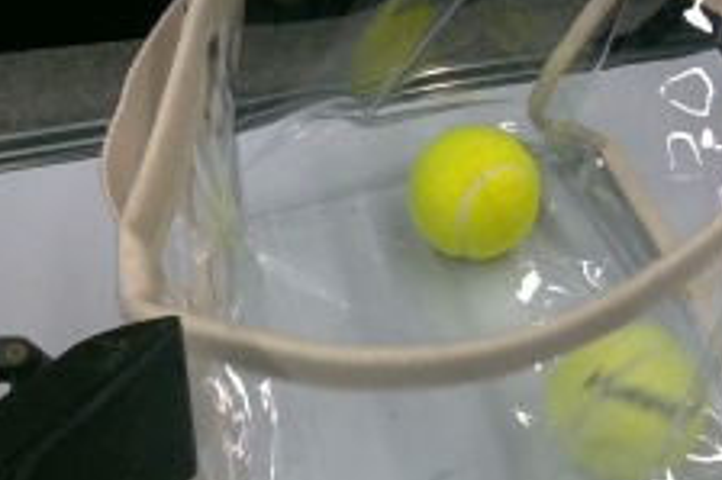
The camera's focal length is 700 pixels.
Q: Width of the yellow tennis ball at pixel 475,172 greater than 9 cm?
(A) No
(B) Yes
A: (A) No
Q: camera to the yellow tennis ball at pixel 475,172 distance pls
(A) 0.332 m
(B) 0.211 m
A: (A) 0.332 m
